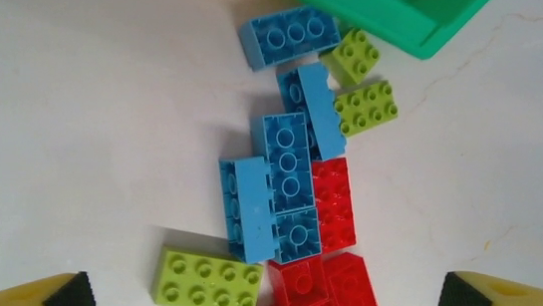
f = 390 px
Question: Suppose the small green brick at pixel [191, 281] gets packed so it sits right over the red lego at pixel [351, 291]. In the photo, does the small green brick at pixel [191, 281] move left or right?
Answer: right

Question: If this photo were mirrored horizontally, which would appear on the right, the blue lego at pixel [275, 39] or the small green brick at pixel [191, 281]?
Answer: the small green brick

